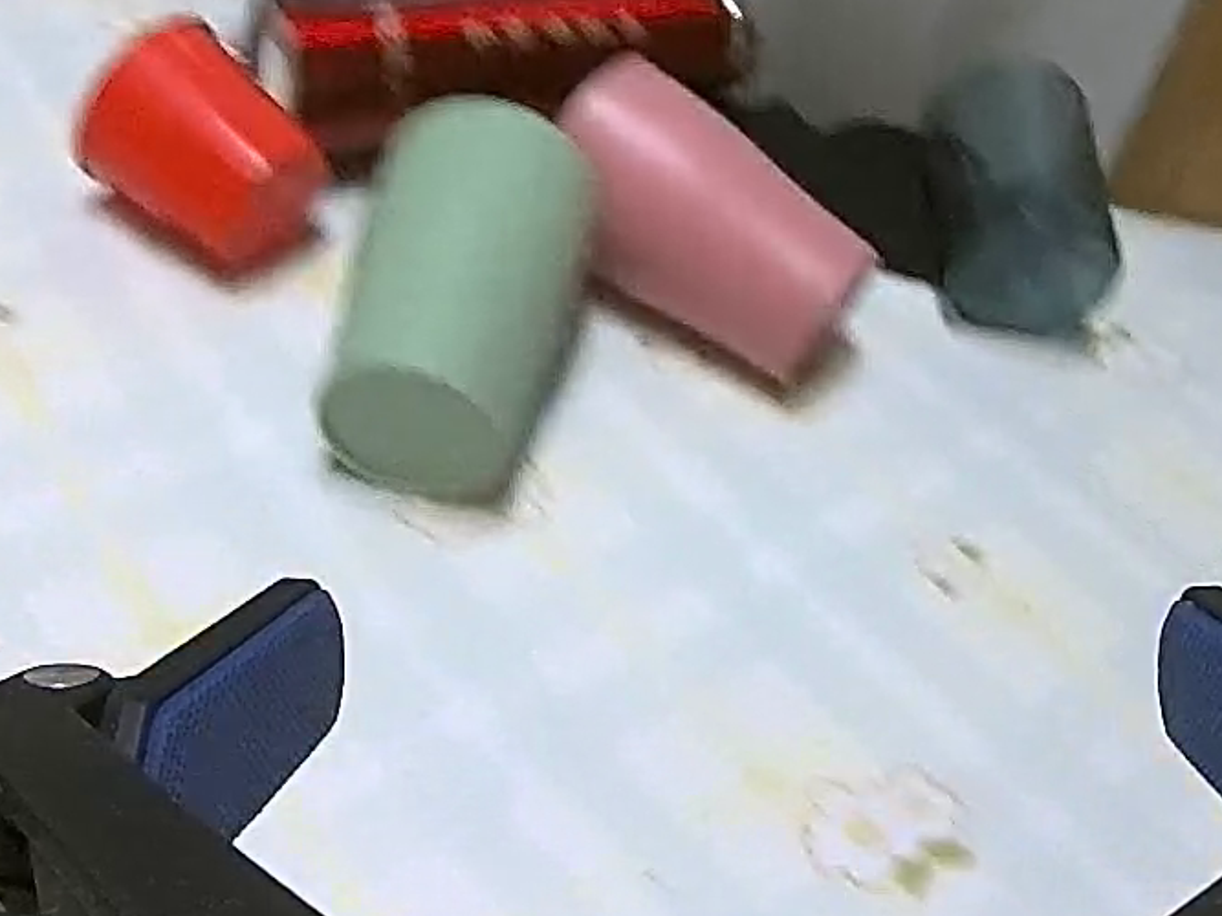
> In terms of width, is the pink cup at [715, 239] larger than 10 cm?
no
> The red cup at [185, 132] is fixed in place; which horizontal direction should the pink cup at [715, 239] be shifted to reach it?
left
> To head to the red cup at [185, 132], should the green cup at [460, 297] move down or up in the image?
up
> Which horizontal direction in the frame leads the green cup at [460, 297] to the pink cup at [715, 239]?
right
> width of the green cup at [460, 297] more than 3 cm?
yes
